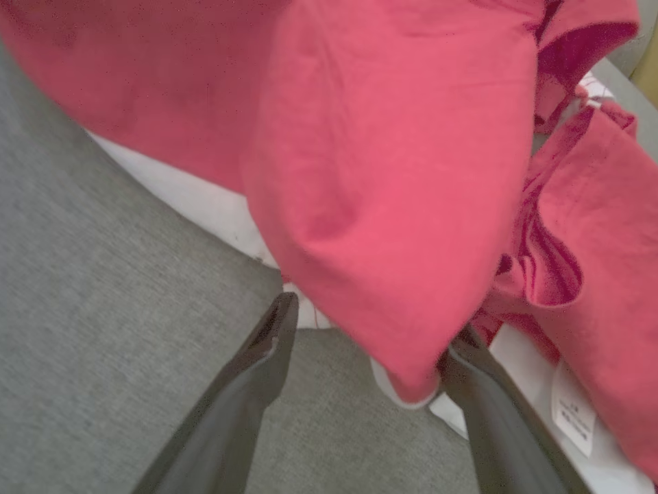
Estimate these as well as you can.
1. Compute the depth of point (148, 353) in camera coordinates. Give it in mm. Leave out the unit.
109
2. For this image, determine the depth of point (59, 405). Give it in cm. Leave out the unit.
10
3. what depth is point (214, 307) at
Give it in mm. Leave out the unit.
116
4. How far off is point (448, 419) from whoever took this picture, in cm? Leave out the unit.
12
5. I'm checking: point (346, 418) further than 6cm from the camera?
Yes.
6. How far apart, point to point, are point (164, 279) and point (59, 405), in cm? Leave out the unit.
5
